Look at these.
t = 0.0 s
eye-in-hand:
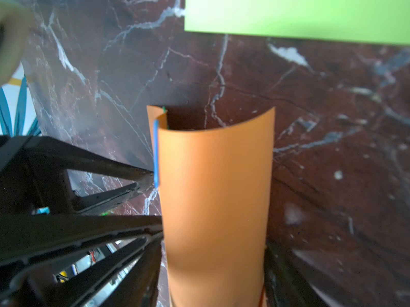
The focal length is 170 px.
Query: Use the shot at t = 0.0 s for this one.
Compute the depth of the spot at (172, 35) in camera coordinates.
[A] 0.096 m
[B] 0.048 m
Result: A
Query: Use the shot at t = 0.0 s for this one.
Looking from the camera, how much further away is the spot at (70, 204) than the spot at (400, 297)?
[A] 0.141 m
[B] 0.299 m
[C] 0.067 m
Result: C
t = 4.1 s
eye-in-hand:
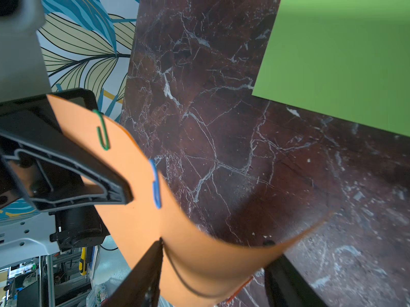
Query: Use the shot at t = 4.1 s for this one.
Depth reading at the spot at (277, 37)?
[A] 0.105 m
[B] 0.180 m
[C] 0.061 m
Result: B
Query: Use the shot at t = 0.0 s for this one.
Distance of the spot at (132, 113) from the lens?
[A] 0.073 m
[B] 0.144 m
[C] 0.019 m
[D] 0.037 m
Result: B
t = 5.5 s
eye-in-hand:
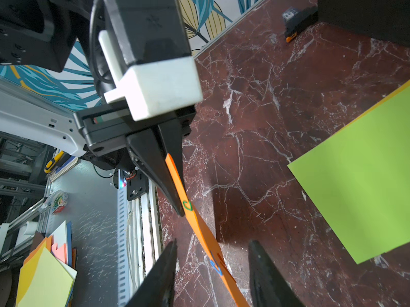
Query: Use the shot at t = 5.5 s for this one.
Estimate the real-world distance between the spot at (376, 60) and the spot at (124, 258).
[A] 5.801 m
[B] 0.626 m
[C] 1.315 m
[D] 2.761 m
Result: B
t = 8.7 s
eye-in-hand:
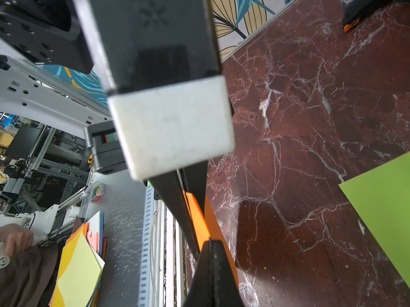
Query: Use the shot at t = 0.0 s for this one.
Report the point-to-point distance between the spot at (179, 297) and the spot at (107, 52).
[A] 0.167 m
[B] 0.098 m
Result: A
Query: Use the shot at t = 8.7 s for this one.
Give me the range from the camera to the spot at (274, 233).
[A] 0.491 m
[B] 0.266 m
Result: B
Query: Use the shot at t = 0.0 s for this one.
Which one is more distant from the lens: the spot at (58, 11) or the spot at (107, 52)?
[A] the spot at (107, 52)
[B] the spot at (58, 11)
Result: B
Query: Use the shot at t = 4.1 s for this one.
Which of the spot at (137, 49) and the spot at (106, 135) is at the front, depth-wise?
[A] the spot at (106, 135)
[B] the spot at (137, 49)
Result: A
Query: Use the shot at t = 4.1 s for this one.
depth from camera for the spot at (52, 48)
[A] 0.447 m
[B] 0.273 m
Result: A
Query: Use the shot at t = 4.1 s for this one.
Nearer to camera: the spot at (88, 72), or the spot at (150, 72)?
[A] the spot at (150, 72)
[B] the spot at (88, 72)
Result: A
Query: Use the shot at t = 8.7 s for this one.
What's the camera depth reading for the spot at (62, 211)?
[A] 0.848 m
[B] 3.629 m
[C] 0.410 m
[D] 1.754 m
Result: A
